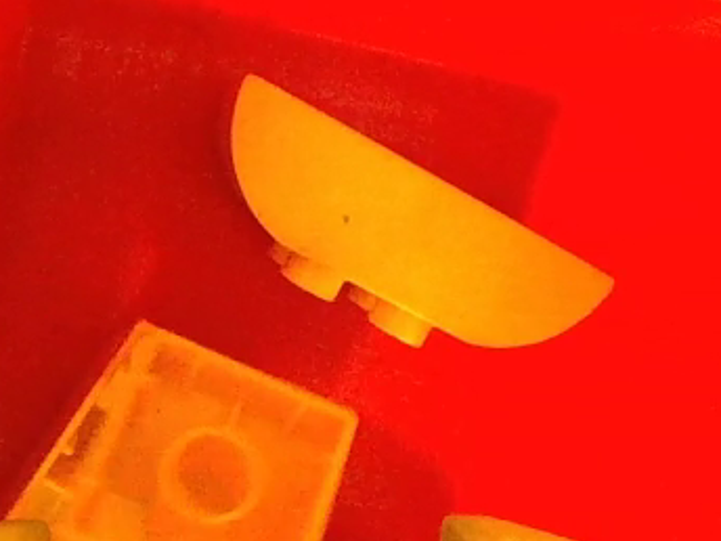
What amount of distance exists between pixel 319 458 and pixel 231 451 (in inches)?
0.49

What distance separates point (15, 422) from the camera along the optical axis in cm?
14.3

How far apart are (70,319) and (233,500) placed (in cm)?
5.2

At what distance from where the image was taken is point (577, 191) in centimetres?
14.7

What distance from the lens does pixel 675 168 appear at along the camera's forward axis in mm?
122

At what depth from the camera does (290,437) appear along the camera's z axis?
116mm

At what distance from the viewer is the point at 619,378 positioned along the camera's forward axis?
127 millimetres

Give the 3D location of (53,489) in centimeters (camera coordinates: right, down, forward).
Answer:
(-4.0, 2.9, 10.3)

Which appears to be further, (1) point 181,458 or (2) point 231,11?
(2) point 231,11

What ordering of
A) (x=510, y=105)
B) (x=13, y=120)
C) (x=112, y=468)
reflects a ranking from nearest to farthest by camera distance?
1. (x=112, y=468)
2. (x=13, y=120)
3. (x=510, y=105)

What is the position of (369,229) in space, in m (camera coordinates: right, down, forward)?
(0.001, -0.006, 0.121)

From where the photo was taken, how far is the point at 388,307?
12.9 centimetres

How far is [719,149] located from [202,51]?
80 millimetres

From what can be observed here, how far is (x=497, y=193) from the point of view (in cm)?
15.6

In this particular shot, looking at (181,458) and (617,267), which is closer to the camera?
(181,458)

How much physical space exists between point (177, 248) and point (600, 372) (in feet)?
0.236

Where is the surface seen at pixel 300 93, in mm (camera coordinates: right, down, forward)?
(-11, -31, 144)

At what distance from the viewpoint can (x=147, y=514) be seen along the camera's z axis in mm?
105

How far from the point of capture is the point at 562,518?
0.135m

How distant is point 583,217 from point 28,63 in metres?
0.096

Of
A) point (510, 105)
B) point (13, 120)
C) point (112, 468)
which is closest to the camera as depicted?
point (112, 468)
